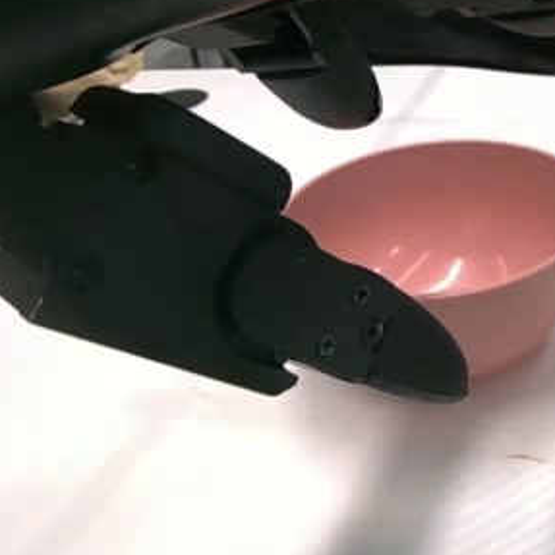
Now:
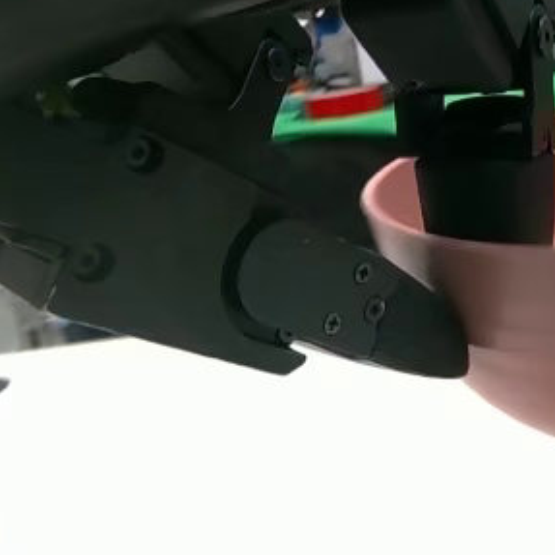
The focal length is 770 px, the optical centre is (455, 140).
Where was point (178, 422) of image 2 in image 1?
[357, 145]
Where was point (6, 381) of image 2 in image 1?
[206, 94]
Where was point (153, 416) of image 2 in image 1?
[335, 138]
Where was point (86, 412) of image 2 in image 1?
[278, 127]
